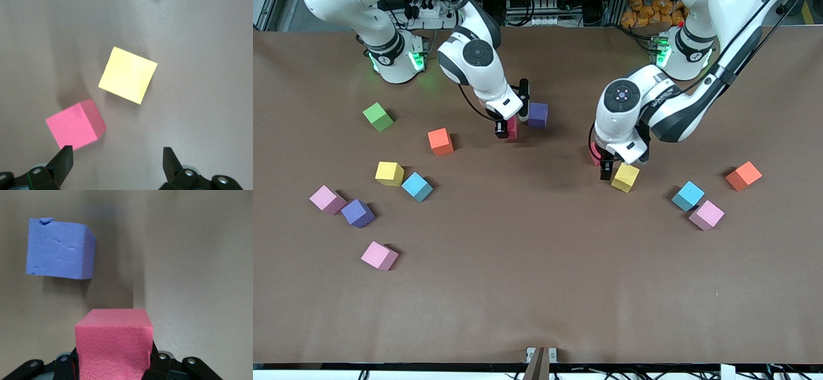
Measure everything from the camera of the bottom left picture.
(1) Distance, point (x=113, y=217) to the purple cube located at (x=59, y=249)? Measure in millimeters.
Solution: 96 mm
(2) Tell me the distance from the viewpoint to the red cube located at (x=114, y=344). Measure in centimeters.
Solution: 11.2 cm
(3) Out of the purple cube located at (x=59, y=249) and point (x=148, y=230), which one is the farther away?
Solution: point (x=148, y=230)
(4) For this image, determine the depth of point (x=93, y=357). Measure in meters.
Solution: 0.113 m
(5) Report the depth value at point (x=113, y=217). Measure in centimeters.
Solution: 21.7 cm
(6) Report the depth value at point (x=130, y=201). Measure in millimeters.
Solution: 215 mm
